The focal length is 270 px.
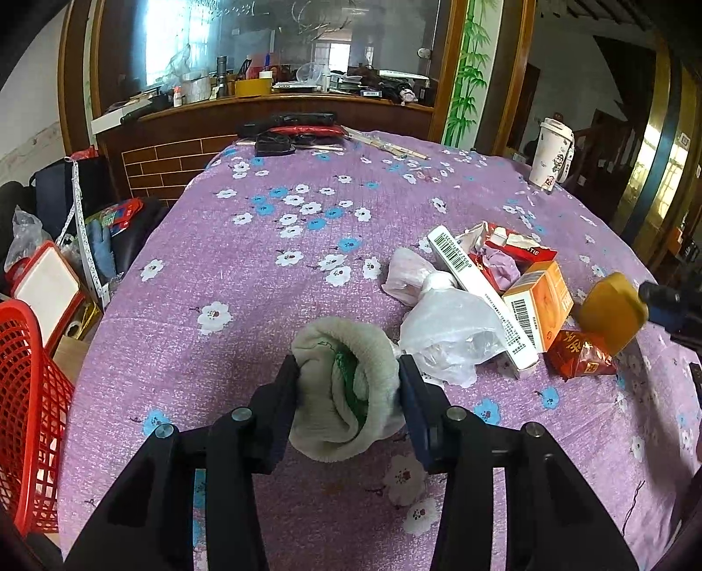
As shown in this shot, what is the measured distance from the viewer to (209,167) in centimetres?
34.8

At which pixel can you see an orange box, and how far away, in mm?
(542, 302), 154 mm

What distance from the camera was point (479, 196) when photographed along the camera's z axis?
0.363 meters

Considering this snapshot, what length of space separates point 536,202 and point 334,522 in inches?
22.72

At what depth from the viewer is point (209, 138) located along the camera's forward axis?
2.048 feet

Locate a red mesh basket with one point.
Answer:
[30,395]

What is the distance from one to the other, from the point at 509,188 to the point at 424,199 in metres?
0.276

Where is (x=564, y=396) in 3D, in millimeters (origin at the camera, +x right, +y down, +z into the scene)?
(157, 76, 138)

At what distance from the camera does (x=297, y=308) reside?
0.174 m

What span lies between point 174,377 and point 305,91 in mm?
792

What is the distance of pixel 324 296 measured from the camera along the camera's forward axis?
0.184 meters

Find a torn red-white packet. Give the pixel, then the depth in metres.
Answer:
[513,245], 0.216 metres

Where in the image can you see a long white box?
(478, 290)

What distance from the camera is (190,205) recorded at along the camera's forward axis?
255 mm

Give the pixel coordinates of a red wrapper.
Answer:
[578, 354]

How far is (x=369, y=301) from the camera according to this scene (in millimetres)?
186

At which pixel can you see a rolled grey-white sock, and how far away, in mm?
(346, 386), 103 mm

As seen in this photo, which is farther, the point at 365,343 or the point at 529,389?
the point at 529,389

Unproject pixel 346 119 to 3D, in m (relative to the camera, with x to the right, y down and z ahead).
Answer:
(-0.008, -0.485, 0.644)

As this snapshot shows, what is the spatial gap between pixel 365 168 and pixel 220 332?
1.070 feet

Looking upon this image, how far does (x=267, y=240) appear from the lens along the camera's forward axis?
223 mm

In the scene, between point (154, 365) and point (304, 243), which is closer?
point (154, 365)

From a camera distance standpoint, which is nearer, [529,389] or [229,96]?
[529,389]
